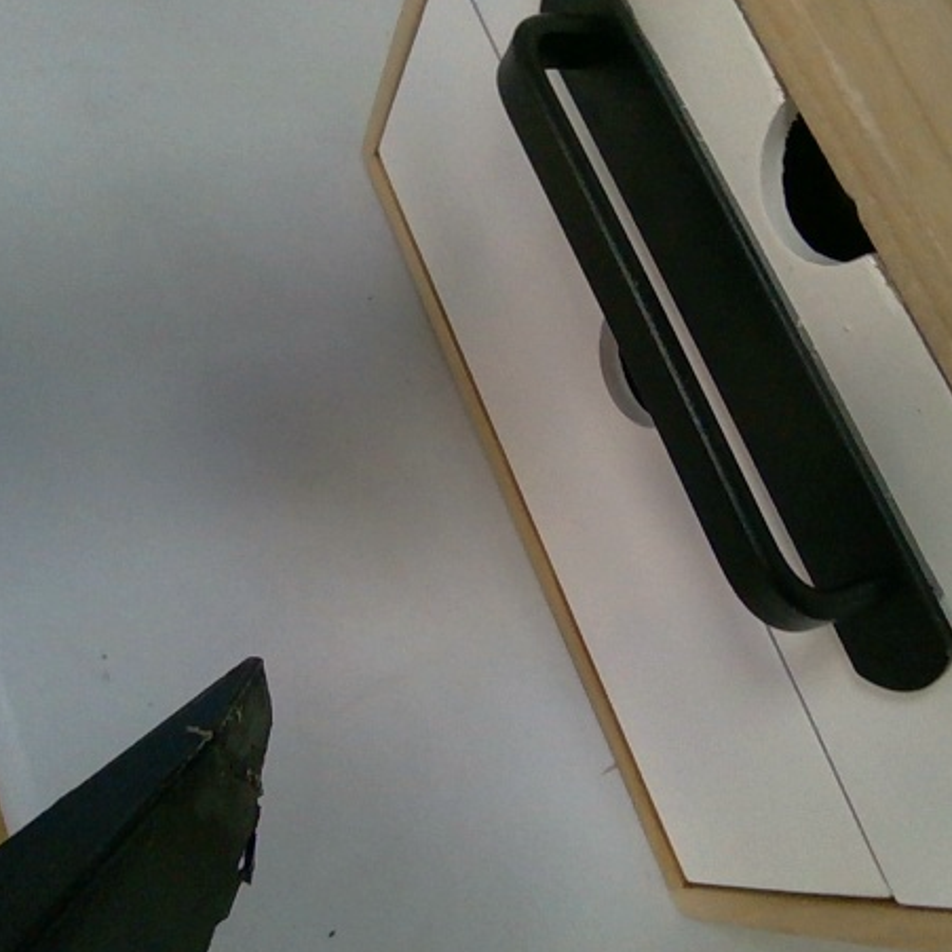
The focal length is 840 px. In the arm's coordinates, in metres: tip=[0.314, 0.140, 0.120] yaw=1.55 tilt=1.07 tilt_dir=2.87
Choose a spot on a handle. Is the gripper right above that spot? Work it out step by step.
Handle: at (872, 587)
Going straight down, the gripper lands at: (287, 840)
Error right in the picture ≈ 0.087 m
Error up in the picture ≈ 0.041 m
Picture right, in the arm's axes = (cos(yaw), sin(yaw)) = (cos(1.55), sin(1.55)) = (0.021, 1.000)
Picture up, in the arm's axes = (-sin(yaw), cos(yaw)) = (-1.000, 0.021)
Move = error right · picture right + error up · picture up = 0.087 · (0.021, 1.000) + 0.041 · (-1.000, 0.021) = (-0.039, 0.088) m
Target = tip + move = (0.314, 0.140) + (-0.039, 0.088) = (0.275, 0.228) m
Length of the move = √((-0.039)² + 0.088²) = 0.096 m
Lined up (within 0.02 m)? 0.096 ≥ 0.02, so no
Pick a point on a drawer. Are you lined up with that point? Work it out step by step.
Drawer: at (782, 773)
Going straight down, the gripper lands at: (287, 840)
Error right in the picture ≈ 0.117 m
Error up in the picture ≈ 0.015 m
Picture right, in the arm's axes = (cos(yaw), sin(yaw)) = (cos(1.55), sin(1.55)) = (0.021, 1.000)
Picture up, in the arm's axes = (-sin(yaw), cos(yaw)) = (-1.000, 0.021)
Move = error right · picture right + error up · picture up = 0.117 · (0.021, 1.000) + 0.015 · (-1.000, 0.021) = (-0.013, 0.117) m
Target = tip + move = (0.314, 0.140) + (-0.013, 0.117) = (0.301, 0.257) m
Length of the move = √((-0.013)² + 0.117²) = 0.118 m
Lined up (within 0.02 m)? 0.118 ≥ 0.02, so no
